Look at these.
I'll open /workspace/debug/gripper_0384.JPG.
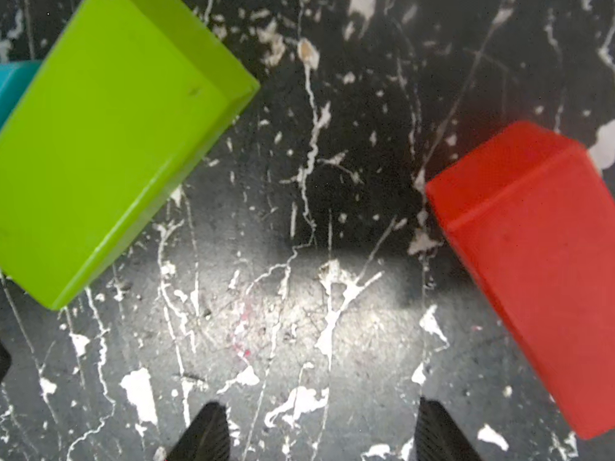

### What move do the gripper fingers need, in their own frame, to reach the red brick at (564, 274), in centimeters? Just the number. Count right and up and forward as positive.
[+4.5, +3.8, +0.3]

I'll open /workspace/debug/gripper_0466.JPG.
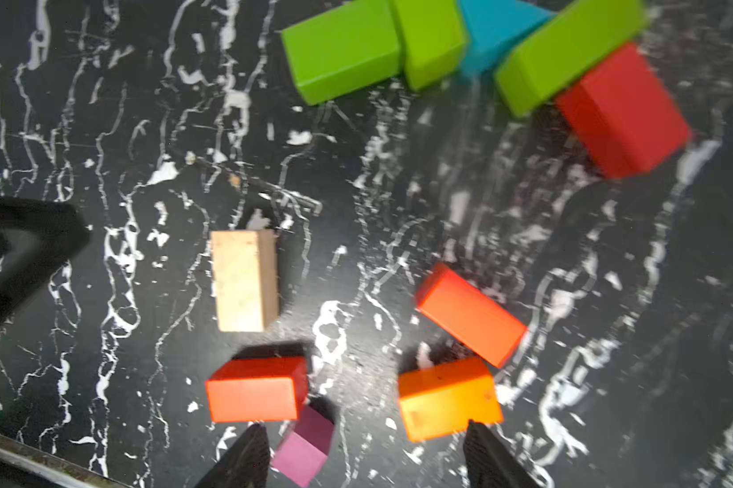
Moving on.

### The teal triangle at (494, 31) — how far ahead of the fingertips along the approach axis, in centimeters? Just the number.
12.6

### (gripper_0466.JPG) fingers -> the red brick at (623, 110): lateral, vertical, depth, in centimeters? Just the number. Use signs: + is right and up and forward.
[+13.1, +8.7, +11.2]

